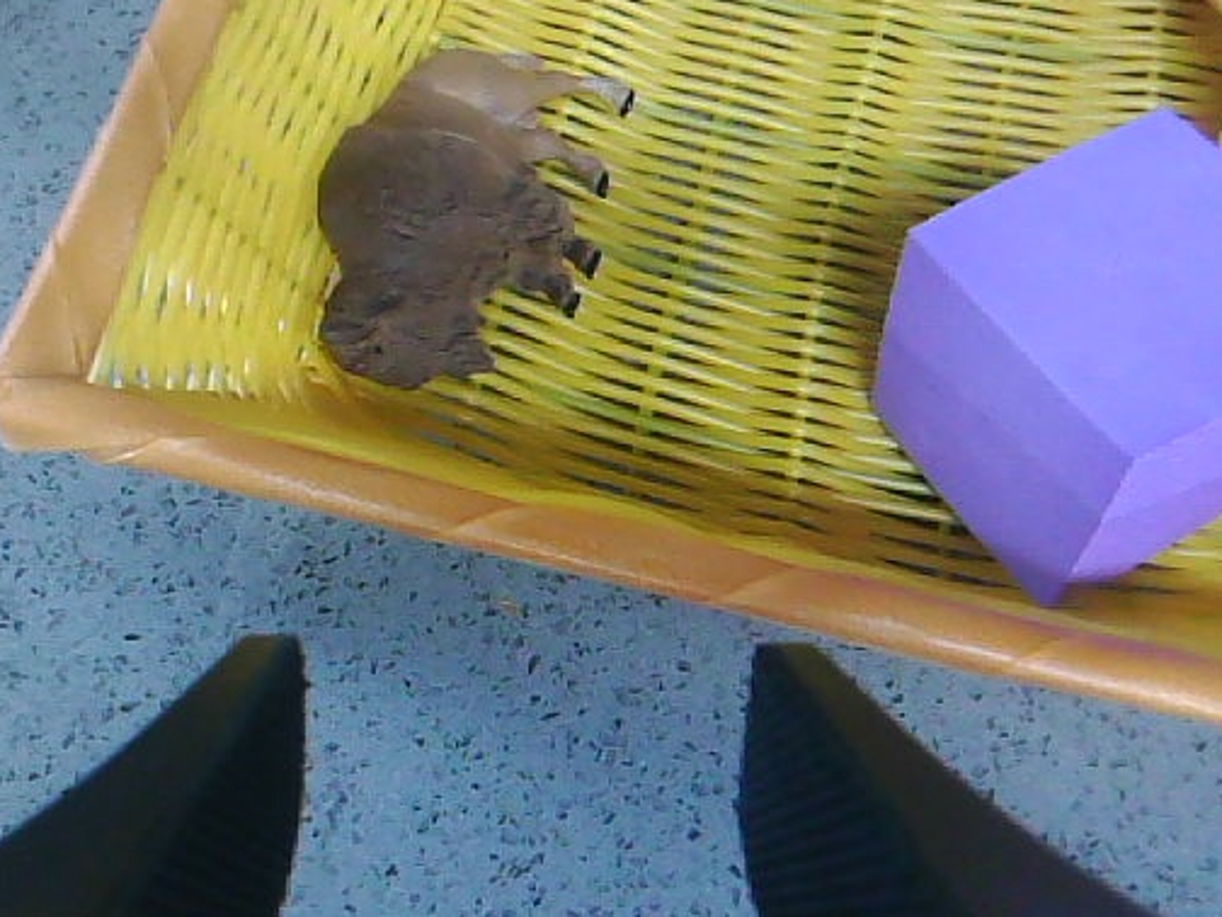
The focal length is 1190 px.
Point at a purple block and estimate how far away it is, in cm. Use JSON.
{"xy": [1094, 377], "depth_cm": 20.3}
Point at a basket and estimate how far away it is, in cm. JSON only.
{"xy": [844, 49], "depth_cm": 31.0}
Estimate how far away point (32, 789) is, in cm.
24.9
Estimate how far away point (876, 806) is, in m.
0.09
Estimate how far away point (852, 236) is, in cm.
28.9
